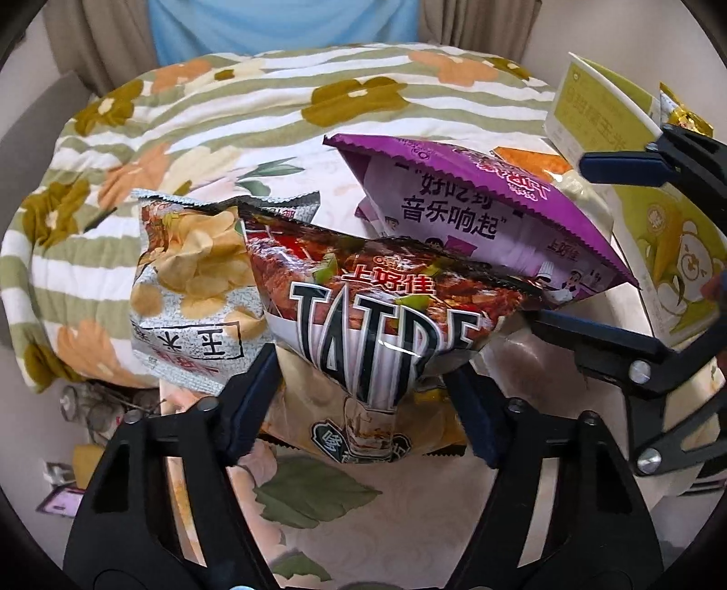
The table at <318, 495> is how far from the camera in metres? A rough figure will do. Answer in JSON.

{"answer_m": 0.12}

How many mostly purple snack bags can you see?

Just one

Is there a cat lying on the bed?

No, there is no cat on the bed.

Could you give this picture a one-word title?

Snacks

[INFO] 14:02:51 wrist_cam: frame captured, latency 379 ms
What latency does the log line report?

379 ms

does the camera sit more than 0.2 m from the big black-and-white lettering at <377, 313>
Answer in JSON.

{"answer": false}

